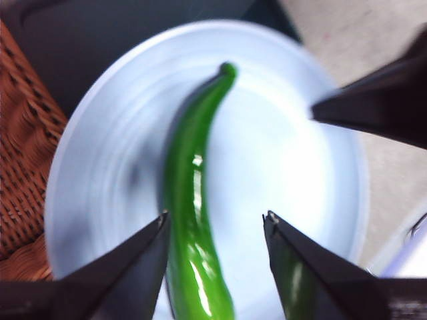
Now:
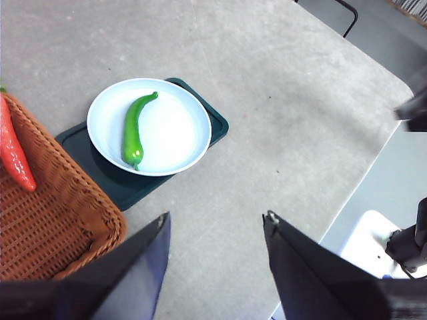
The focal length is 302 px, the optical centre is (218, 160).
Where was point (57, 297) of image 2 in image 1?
on the gripper
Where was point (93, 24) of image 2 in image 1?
out of view
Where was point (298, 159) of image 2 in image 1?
hidden
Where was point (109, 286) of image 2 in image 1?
on the gripper
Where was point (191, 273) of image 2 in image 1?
hidden
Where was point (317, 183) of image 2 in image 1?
[401, 165]
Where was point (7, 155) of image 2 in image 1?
out of view
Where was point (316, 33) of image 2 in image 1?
out of view
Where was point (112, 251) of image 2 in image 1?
on the gripper
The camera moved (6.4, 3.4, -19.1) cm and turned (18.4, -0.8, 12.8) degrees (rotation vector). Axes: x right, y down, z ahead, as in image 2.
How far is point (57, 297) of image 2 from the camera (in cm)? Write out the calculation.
In image 1: it moves with the camera, so can't triangulate
Estimated depth ≈ 5.4 cm
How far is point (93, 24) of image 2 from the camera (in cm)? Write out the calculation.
In image 1: out of view, so can't triangulate
Estimated depth ≈ 63.5 cm
